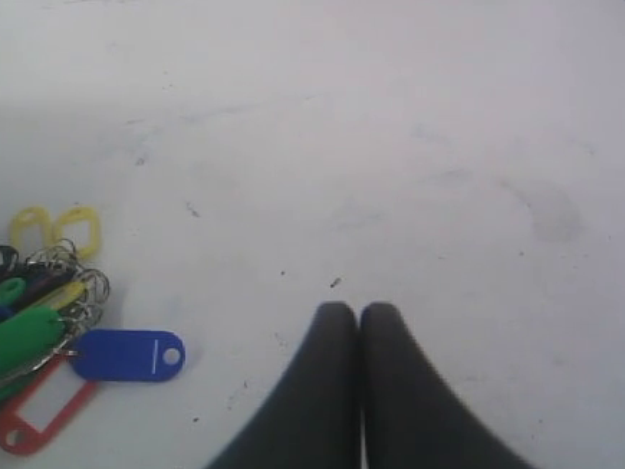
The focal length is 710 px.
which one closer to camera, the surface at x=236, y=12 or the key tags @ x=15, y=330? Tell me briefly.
Closer: the key tags @ x=15, y=330

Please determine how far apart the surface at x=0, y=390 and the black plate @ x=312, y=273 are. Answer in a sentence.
I'd need a view that shows the black plate, and this one doesn't.

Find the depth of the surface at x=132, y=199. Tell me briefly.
Depth: 435 millimetres.

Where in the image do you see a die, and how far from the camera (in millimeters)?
I don't see any die in this image.

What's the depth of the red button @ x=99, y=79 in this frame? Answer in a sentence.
I can't find the red button in this picture.

